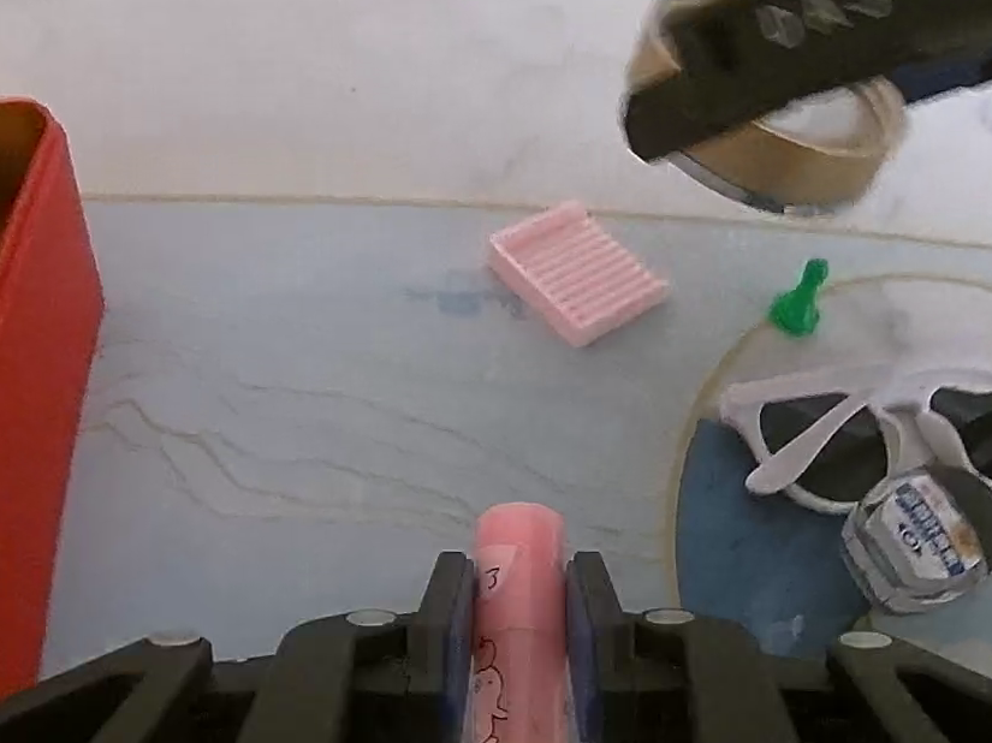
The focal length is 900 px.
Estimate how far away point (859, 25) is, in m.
0.12
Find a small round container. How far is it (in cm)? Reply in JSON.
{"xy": [925, 540], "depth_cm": 20.9}
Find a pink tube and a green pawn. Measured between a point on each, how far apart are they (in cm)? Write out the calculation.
Pink tube: at (518, 618), depth ~ 14.3 cm
Green pawn: at (801, 293), depth ~ 26.8 cm
Offset in the image plane ~ 10.7 cm
Depth offset = 26.8 - 14.3 = 12.5 cm
Distance = sqrt(offset in the image plane**2 + depth offset**2) = sqrt(10.7**2 + 12.5**2) = 16.5 cm
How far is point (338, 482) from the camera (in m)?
0.22
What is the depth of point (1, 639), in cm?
15.4
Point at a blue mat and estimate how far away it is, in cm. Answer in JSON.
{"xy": [744, 546], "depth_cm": 22.0}
